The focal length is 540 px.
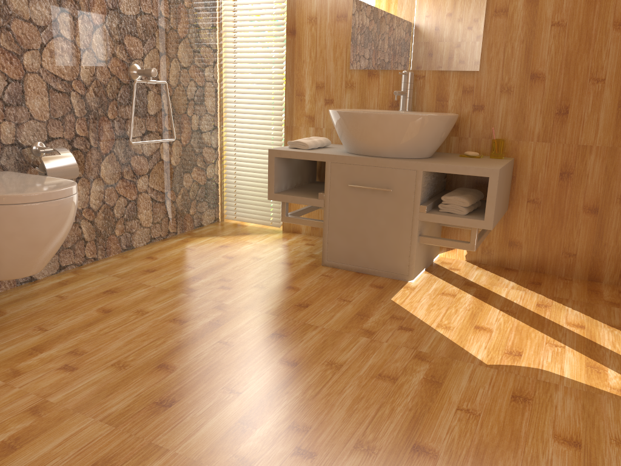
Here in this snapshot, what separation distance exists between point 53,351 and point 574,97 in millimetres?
2440

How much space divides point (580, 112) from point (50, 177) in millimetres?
2332

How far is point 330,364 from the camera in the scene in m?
1.76

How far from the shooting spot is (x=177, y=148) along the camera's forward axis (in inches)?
122

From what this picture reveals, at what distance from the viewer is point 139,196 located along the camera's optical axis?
2.88 metres

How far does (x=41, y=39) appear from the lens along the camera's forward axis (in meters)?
2.24

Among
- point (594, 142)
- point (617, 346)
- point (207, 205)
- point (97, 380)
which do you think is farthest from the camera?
point (207, 205)

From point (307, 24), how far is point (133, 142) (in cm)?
119

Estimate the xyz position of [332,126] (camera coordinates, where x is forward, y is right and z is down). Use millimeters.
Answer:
(3103, 124, -614)

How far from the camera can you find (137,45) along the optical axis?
8.91 ft

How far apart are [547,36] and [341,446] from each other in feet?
6.98

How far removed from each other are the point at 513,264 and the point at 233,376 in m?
1.75

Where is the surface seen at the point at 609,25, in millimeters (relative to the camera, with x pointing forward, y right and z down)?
(2395, 1330, -922)

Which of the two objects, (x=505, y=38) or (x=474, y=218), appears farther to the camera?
(x=505, y=38)

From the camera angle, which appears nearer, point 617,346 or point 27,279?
point 617,346

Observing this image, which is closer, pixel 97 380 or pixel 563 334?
pixel 97 380

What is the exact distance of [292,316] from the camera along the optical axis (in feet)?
6.97

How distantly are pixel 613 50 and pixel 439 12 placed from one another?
0.82 metres

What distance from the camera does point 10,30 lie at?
2.12 metres

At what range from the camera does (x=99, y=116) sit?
8.42 feet

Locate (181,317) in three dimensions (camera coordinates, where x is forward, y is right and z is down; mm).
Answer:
(2080, -498, 327)

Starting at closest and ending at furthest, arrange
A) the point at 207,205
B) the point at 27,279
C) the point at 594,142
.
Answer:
the point at 27,279, the point at 594,142, the point at 207,205

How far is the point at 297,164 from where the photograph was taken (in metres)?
2.98
